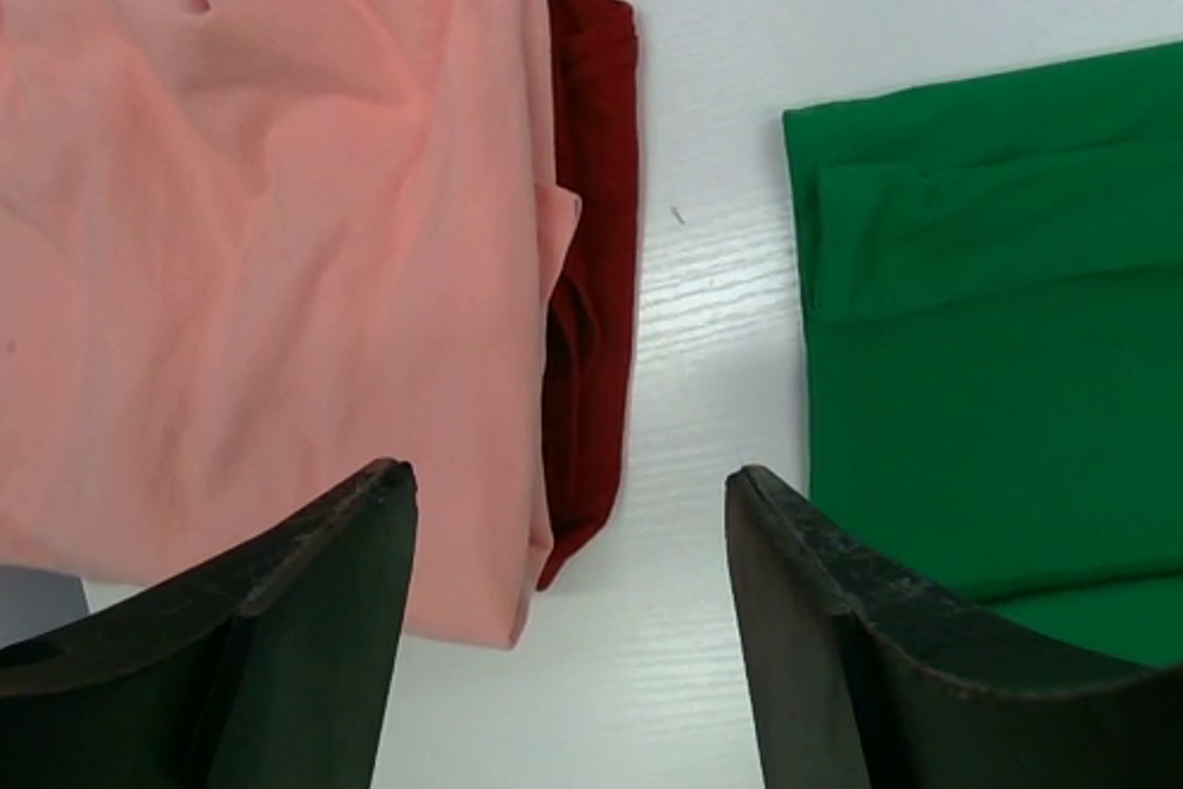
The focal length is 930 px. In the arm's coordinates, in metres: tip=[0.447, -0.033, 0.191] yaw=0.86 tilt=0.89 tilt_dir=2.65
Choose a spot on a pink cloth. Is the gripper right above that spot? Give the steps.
Pink cloth: pixel (222, 215)
Spot straight below the gripper: (717, 406)
Gap right in the image ~ -0.158 m
Gap up in the image ~ 0.066 m
Image right, in the arm's axes = (cos(yaw), sin(yaw)) = (cos(0.86), sin(0.86)) = (0.652, 0.758)
Image up, in the arm's axes = (-sin(yaw), cos(yaw)) = (-0.758, 0.652)
Move = gap right * image right + gap up * image up = -0.158 * (0.652, 0.758) + 0.066 * (-0.758, 0.652) = (-0.153, -0.077) m
Goal = tip + move = (0.447, -0.033) + (-0.153, -0.077) = (0.294, -0.110) m
Length of the move = sqrt((-0.153)**2 + (-0.077)**2) = 0.171 m
Lined up (within 0.02 m)? 0.171 >= 0.02, so no
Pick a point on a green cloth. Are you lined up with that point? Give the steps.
Green cloth: pixel (1077, 269)
Spot straight below the gripper: (717, 406)
Gap right in the image ~ 0.112 m
Gap up in the image ~ 0.042 m
Image right, in the arm's axes = (cos(yaw), sin(yaw)) = (cos(0.86), sin(0.86)) = (0.652, 0.758)
Image up, in the arm's axes = (-sin(yaw), cos(yaw)) = (-0.758, 0.652)
Move = gap right * image right + gap up * image up = 0.112 * (0.652, 0.758) + 0.042 * (-0.758, 0.652) = (0.041, 0.112) m
Goal = tip + move = (0.447, -0.033) + (0.041, 0.112) = (0.488, 0.079) m
Length of the move = sqrt(0.041**2 + 0.112**2) = 0.119 m
Lined up (within 0.02 m)? 0.119 >= 0.02, so no
